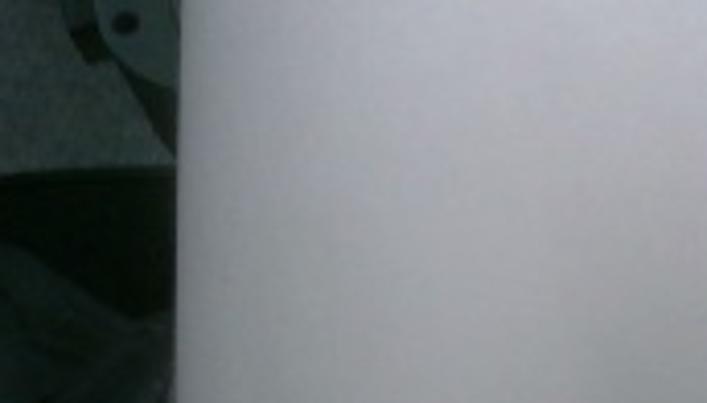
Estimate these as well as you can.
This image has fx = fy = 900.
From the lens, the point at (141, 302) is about 16in away.
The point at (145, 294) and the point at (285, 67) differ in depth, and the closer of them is the point at (285, 67).
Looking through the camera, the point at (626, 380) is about 2in away.
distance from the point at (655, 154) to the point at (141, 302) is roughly 14in
